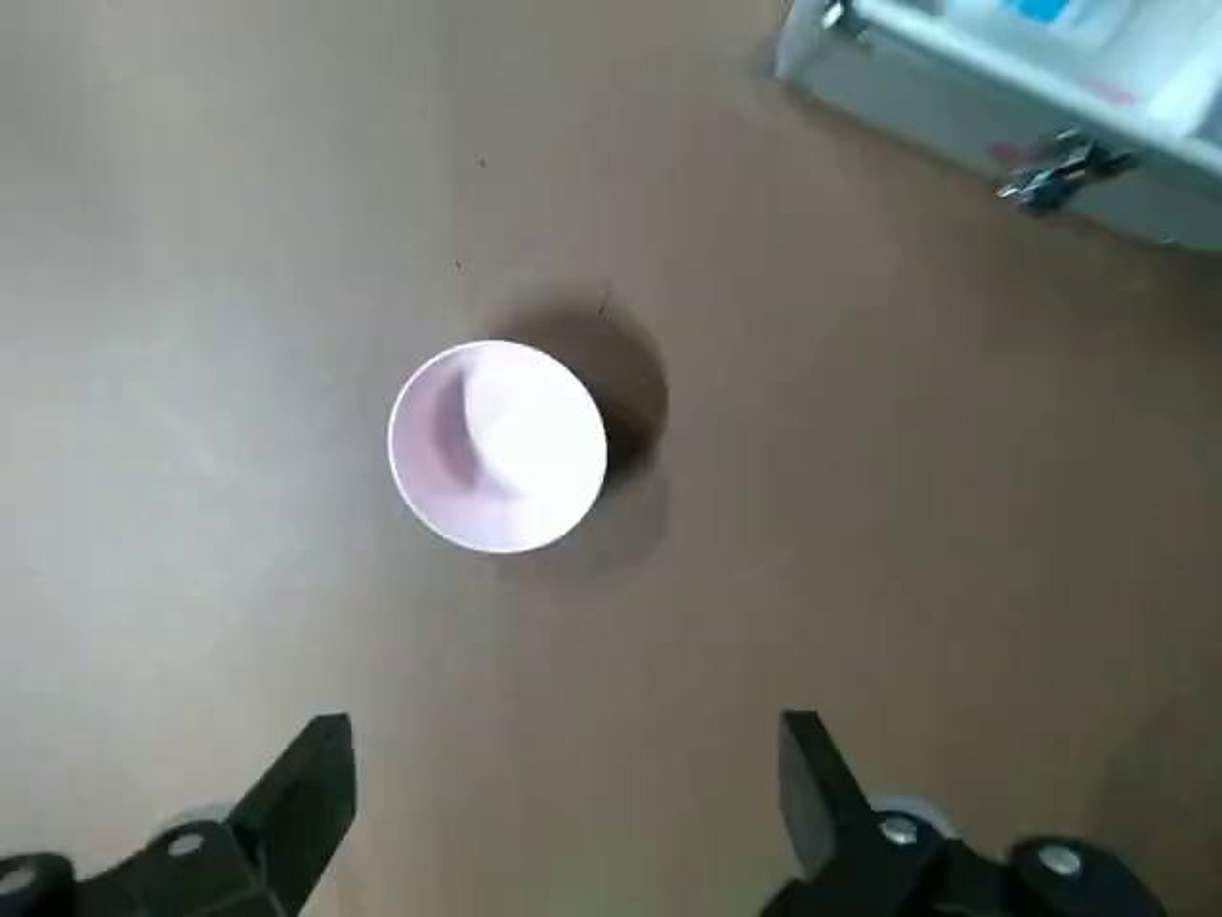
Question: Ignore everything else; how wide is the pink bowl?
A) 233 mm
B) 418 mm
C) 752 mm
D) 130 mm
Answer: D)

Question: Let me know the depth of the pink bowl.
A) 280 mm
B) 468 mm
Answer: B)

